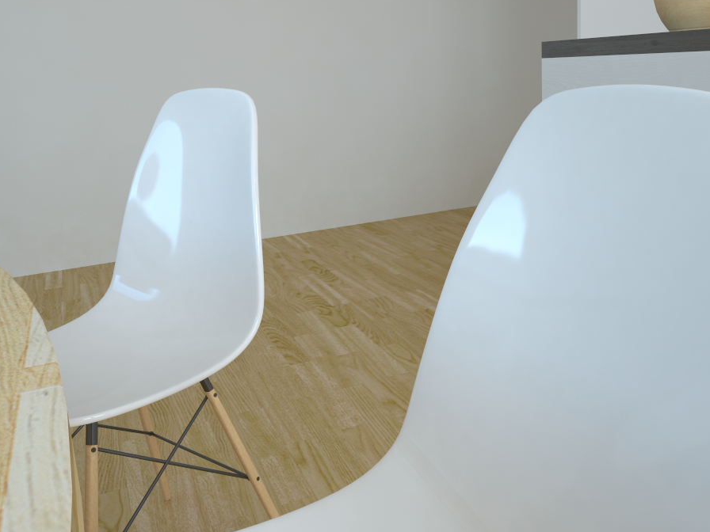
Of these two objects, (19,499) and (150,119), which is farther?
(150,119)

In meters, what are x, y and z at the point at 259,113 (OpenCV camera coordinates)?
(-0.51, -0.82, 3.71)

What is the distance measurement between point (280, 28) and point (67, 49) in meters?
1.06

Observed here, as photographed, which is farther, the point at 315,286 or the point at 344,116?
the point at 344,116

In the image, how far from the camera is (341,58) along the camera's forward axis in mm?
3806

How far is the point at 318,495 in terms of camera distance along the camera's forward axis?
1596 millimetres

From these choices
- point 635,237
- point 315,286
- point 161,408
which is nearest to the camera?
point 635,237

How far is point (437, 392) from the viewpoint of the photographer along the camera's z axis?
75 cm

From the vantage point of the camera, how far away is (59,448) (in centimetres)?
41

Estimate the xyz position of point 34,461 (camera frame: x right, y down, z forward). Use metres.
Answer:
(-0.18, 0.11, 0.40)

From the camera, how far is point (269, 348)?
2.40 metres

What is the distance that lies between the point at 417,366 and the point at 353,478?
604mm

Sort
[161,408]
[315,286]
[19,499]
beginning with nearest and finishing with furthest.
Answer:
1. [19,499]
2. [161,408]
3. [315,286]

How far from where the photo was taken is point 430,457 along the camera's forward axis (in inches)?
29.7

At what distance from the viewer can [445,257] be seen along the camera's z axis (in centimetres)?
331

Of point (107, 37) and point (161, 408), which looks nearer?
point (161, 408)

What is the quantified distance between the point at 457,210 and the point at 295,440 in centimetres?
267

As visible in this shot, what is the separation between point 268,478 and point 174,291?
56 cm

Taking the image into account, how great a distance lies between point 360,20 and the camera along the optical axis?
3.79m

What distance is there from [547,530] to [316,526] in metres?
0.25

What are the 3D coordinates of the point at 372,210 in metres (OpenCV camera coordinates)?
(0.10, -0.32, 4.10)

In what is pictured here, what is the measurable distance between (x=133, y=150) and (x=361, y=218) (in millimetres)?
1328

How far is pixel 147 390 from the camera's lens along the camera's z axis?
3.55ft
